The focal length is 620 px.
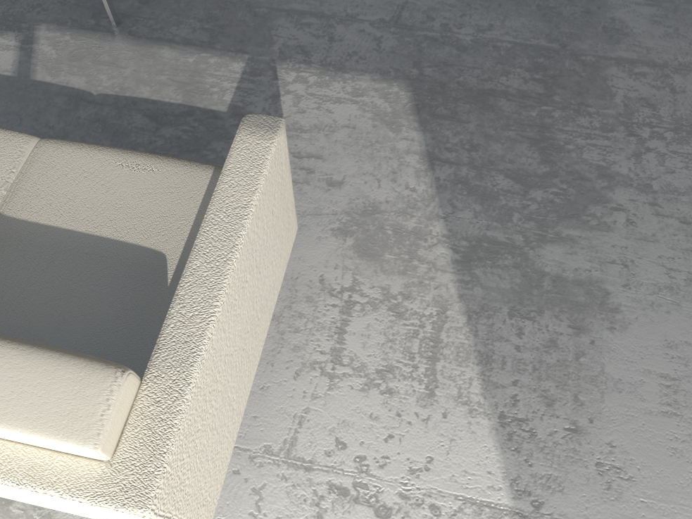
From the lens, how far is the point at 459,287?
5.80ft

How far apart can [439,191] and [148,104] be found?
102cm

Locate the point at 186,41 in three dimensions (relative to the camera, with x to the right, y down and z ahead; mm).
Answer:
(-575, -782, 2246)

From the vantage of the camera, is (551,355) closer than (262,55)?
Yes

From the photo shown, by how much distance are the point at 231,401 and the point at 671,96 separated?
1.79 meters

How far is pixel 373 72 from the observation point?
2174 millimetres

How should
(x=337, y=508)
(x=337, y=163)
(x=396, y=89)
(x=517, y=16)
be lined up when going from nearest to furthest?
(x=337, y=508) < (x=337, y=163) < (x=396, y=89) < (x=517, y=16)

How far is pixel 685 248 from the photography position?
1.83 m

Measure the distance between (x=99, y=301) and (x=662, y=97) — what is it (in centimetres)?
190

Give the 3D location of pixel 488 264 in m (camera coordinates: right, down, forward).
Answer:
(0.41, 0.01, 1.80)

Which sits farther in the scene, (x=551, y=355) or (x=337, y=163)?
(x=337, y=163)

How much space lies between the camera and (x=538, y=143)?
2021 mm

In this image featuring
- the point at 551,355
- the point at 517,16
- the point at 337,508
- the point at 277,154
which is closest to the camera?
the point at 277,154

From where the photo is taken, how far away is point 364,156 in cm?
200

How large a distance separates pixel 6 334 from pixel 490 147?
147 centimetres

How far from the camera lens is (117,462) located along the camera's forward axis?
37.9 inches

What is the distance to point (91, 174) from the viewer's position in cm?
149

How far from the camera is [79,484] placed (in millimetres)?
945

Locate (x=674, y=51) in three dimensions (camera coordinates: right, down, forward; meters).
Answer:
(1.17, -0.74, 2.23)

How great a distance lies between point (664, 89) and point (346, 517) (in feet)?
5.74

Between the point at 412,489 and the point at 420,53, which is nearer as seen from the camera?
the point at 412,489

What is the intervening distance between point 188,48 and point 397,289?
1.19 m

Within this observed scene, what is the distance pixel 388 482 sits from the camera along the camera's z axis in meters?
1.51
